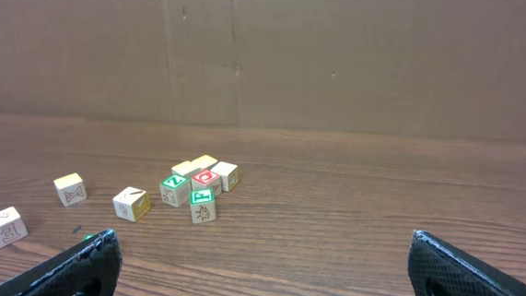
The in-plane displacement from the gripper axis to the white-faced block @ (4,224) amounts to 11.8 inches left and 6.4 inches down.
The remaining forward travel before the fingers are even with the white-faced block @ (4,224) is 7.6 inches.
